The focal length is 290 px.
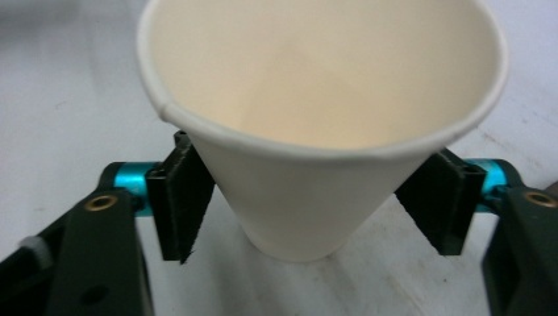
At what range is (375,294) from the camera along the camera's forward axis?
0.11 metres

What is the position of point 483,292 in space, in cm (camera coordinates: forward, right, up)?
(10.9, 7.9, -5.2)

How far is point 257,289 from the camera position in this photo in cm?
11.1

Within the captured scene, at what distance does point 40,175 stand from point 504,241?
0.630ft

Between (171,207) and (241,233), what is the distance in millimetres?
57

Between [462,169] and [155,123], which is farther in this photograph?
[155,123]

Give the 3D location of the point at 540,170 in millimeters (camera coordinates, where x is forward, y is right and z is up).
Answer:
(142, 130, -6)

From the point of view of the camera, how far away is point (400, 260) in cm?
11.7

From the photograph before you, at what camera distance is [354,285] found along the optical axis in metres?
0.11

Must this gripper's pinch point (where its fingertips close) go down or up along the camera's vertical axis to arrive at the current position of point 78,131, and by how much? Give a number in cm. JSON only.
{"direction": "up", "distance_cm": 2.2}

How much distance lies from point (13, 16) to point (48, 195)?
213 mm

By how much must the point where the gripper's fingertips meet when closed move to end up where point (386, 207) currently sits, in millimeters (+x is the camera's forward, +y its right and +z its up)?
(19, 41, -16)

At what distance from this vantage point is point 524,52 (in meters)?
0.20

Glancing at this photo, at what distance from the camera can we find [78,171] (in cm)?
14.7

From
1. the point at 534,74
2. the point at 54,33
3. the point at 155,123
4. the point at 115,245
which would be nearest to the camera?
the point at 115,245

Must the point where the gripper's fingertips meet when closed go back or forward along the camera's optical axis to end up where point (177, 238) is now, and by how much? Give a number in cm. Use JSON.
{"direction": "back", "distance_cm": 3.6}

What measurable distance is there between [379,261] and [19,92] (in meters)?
0.24

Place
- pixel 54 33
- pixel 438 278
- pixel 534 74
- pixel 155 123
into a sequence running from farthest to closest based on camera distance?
pixel 54 33 → pixel 534 74 → pixel 155 123 → pixel 438 278

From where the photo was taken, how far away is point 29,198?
0.454 ft

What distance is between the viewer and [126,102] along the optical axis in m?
0.18

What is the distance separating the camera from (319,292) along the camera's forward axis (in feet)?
0.36

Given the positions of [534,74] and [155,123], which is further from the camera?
[534,74]

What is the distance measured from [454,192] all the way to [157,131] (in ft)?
0.48

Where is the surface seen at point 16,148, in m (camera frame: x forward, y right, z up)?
(0.158, -0.145, 0.005)

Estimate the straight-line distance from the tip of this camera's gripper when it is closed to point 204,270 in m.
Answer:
0.06

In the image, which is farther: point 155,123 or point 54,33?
point 54,33

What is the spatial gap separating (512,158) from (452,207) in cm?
10.6
